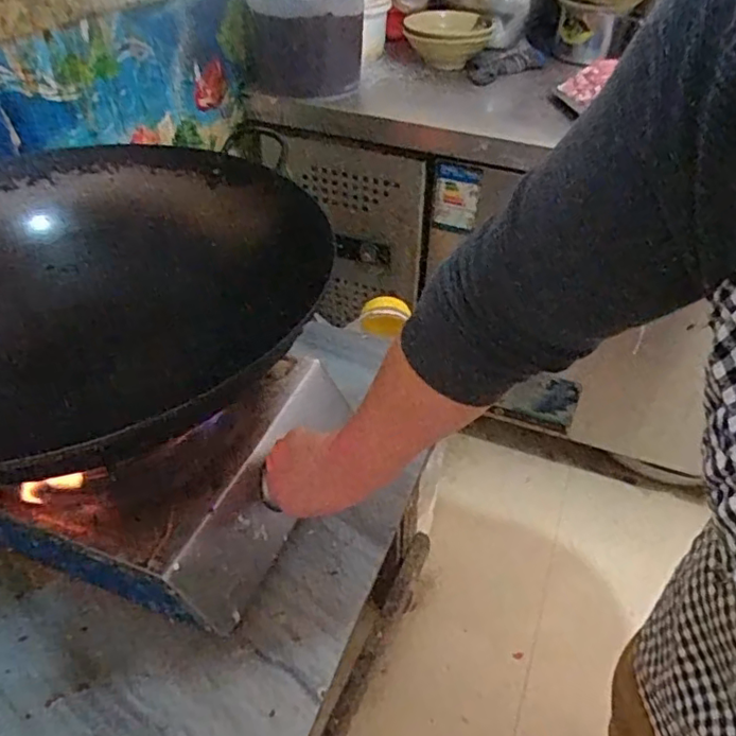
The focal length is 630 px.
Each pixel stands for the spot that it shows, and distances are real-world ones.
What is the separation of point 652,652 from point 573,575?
69.9 centimetres

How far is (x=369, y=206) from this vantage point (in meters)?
1.157

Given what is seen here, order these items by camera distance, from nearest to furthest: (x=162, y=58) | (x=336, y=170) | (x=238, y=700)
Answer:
(x=238, y=700), (x=162, y=58), (x=336, y=170)

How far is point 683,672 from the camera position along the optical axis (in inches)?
21.78

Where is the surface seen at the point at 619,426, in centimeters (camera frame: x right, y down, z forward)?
(50.4, 11.7, 124.0)

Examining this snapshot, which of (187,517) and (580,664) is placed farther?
(580,664)

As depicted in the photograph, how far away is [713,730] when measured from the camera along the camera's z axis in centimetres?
51.3

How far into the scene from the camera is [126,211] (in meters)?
0.768

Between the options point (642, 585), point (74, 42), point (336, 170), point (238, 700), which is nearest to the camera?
point (238, 700)

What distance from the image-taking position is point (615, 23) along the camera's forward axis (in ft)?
3.960

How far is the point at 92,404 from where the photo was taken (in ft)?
2.420

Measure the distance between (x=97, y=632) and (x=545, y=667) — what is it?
849mm

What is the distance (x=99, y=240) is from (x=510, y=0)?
0.970 metres

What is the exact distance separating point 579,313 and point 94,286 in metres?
0.597

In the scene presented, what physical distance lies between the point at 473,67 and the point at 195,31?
1.682 ft

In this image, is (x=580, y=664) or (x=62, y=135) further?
(x=580, y=664)

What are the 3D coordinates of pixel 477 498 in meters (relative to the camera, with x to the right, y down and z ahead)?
(0.241, 0.285, 1.381)

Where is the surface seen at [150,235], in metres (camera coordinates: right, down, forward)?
(-0.262, -0.160, 0.760)

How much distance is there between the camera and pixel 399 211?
114.3cm

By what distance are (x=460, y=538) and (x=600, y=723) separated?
40.3cm

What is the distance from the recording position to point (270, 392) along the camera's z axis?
2.262ft

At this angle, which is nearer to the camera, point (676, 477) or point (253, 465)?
point (253, 465)

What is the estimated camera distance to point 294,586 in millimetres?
653
